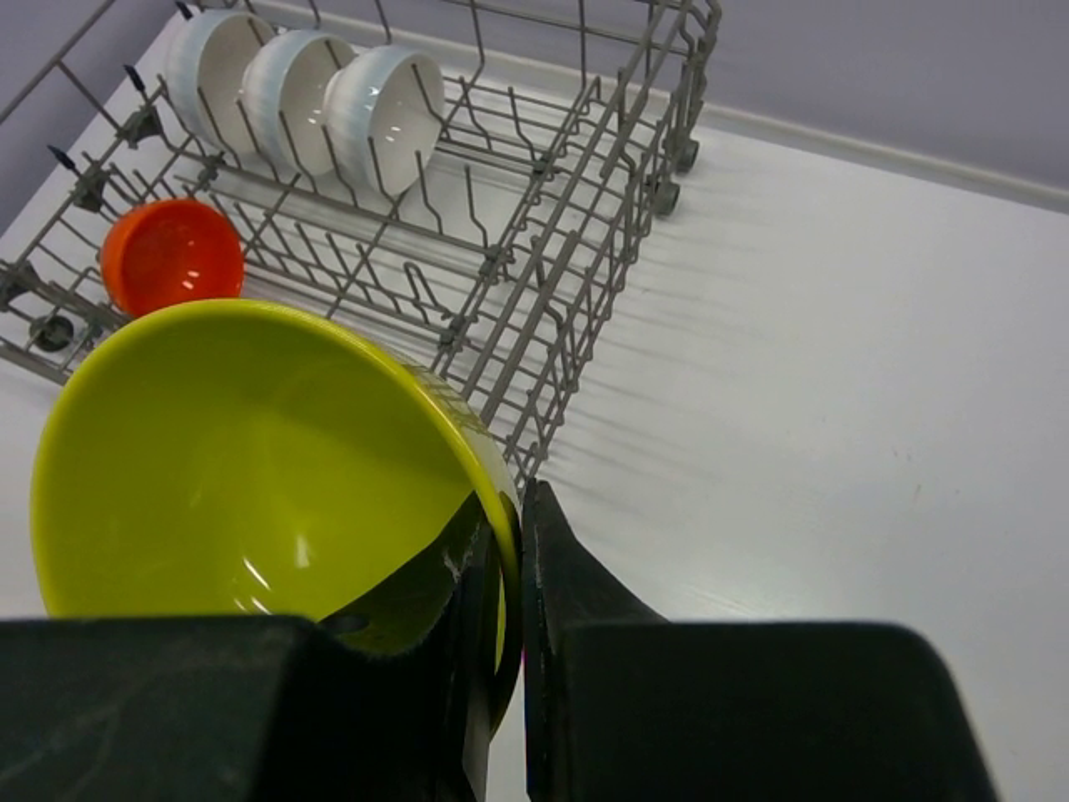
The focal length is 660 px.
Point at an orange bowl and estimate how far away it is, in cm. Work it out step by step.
Pixel: (171, 254)
Endpoints: (99, 270), (239, 239)
Size in the image = √((239 − 99)² + (270 − 239)²) = 143 px
Actual size ≈ 10.8 cm
Distance from the camera = focal length × actual size ÷ size in the image = 660 × 10.8 ÷ 143 = 49.8 cm
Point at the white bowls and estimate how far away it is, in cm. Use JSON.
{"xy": [293, 84], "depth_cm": 52.7}
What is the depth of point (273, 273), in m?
0.594
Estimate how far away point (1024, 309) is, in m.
0.534
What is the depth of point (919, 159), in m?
0.597
